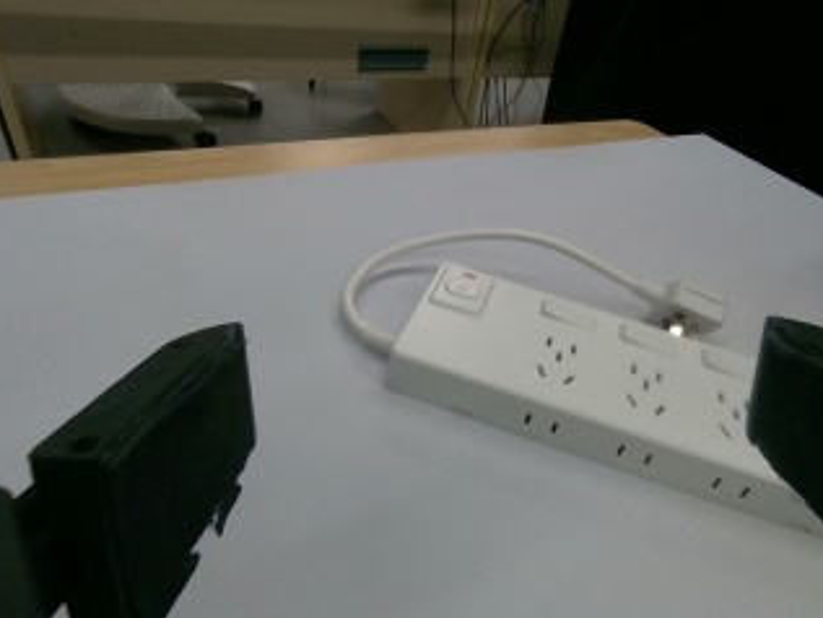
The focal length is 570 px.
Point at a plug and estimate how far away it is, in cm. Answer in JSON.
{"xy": [686, 312], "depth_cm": 32.7}
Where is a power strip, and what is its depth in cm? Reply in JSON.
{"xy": [621, 393], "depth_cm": 26.6}
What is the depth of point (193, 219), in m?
0.361
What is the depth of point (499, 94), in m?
1.768
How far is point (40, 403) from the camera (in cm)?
23.7
